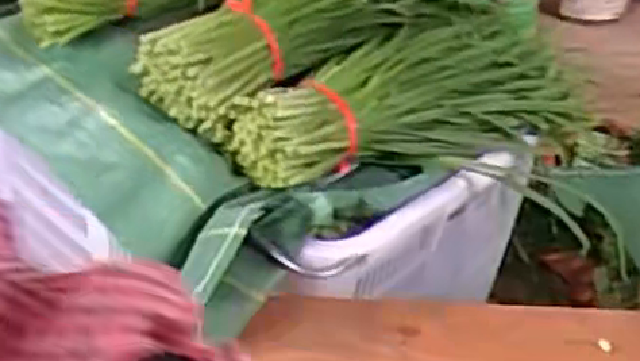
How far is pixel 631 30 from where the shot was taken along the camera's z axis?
1.910m

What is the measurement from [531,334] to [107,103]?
1.491ft

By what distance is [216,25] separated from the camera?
2.982ft

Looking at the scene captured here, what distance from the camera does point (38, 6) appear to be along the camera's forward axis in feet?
3.249

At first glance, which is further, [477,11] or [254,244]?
[477,11]

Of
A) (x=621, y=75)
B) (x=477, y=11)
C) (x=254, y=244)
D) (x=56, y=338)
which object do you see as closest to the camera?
(x=56, y=338)

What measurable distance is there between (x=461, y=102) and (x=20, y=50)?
462 millimetres

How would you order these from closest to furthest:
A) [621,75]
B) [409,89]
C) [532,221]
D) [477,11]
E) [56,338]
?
1. [56,338]
2. [409,89]
3. [477,11]
4. [532,221]
5. [621,75]

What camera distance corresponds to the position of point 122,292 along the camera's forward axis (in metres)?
0.358

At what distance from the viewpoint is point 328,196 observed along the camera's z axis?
85.4 centimetres

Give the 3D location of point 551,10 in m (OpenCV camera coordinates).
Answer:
(0.478, -0.351, 1.965)

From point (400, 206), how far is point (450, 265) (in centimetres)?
21.9

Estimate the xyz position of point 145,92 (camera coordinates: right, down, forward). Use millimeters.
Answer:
(-168, -85, 936)

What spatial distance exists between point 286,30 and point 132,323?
0.654m

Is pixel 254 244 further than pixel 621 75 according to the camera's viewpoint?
No

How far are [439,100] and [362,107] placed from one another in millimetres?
84

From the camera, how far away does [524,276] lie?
135.0 centimetres

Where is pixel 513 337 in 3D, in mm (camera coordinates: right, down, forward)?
(173, 140, 859)

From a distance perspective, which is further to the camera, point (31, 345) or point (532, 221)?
point (532, 221)

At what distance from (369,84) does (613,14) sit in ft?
3.806

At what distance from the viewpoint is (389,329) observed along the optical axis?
0.874m

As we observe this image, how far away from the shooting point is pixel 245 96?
879mm

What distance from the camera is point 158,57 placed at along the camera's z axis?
0.902m
